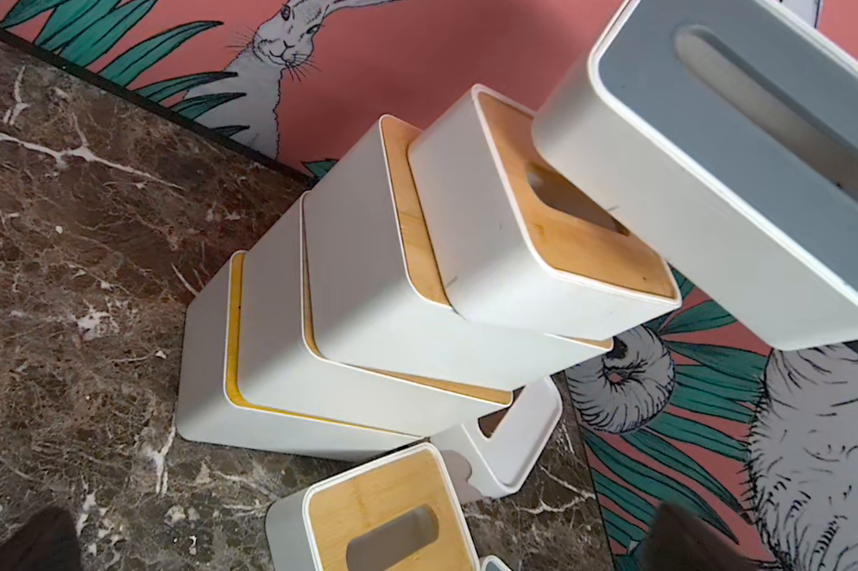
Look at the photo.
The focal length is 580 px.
Question: In 3D, how far are the fingertips from the white box at x=539, y=262?
Answer: 21.7 cm

